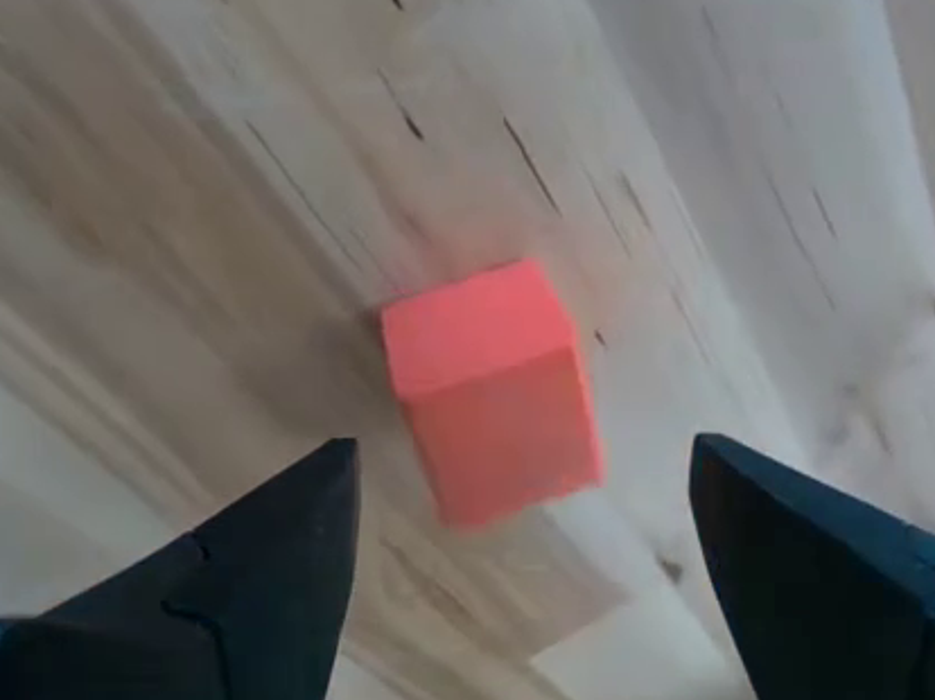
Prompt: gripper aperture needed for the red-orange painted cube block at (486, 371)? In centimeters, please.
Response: Probably around 3.0 cm.

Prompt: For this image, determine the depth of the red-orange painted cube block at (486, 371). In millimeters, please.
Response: 116 mm or so.

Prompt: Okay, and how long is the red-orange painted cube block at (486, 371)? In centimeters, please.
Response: Roughly 4.2 cm.

